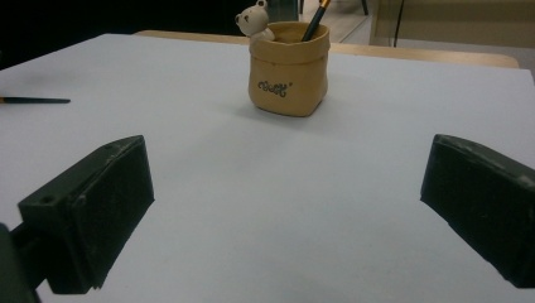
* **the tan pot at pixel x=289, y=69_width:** 7 cm
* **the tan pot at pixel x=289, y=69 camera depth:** 25 cm
